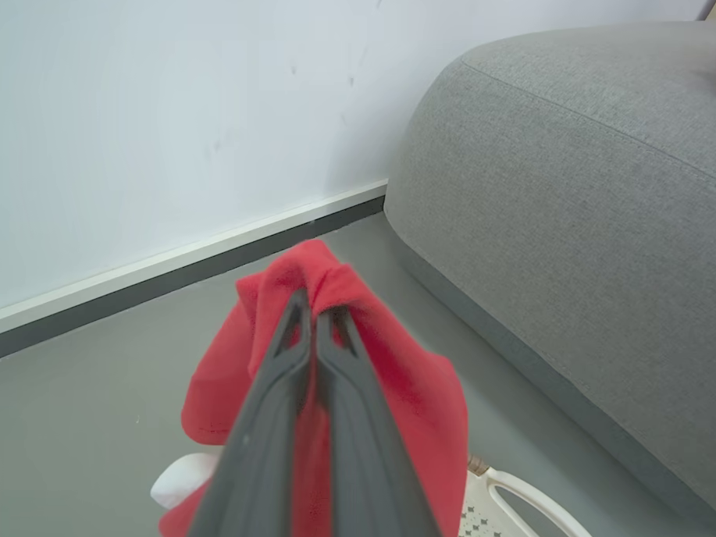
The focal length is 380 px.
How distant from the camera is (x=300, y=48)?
0.438m

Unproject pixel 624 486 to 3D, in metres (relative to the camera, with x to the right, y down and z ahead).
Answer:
(0.302, 0.248, 0.442)

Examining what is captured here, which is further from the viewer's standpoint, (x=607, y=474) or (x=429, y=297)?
(x=429, y=297)

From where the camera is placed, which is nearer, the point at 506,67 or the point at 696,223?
the point at 696,223

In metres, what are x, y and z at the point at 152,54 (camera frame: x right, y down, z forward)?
(-0.193, -0.204, 0.343)

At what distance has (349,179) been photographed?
63.1 centimetres

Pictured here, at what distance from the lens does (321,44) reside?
45.1 cm

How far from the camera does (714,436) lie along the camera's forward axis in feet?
1.050

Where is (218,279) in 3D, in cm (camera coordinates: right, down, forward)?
(-20.5, 1.6, 54.0)

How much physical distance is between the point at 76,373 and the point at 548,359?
1.739ft

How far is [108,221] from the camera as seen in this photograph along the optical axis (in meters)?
0.408

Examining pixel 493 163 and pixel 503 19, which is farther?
pixel 503 19

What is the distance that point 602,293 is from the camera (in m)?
0.355

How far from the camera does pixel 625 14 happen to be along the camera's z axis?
83.5cm

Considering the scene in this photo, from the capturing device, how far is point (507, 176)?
1.289 feet

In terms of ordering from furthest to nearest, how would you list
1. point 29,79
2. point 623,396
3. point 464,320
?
1. point 464,320
2. point 623,396
3. point 29,79

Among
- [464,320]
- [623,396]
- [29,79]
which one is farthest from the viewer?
[464,320]

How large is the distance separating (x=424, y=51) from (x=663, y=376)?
19.14 inches

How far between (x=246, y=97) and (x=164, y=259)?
229 mm

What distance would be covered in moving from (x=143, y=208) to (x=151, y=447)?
0.273 meters

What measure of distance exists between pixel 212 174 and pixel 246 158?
4.8cm

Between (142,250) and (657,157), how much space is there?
53.2cm

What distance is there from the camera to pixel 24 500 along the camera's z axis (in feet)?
1.008
